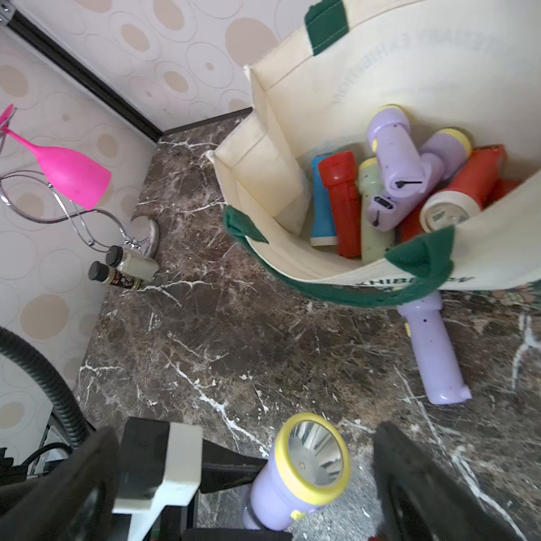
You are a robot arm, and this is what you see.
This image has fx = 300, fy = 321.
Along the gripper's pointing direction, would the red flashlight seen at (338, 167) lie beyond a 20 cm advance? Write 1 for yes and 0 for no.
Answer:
1
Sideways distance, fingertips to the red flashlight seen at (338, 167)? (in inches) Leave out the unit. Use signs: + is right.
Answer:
+4.4
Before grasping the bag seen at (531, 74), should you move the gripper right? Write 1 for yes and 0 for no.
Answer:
1
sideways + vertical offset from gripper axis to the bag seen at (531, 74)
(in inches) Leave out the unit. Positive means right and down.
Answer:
[+9.0, -4.3]
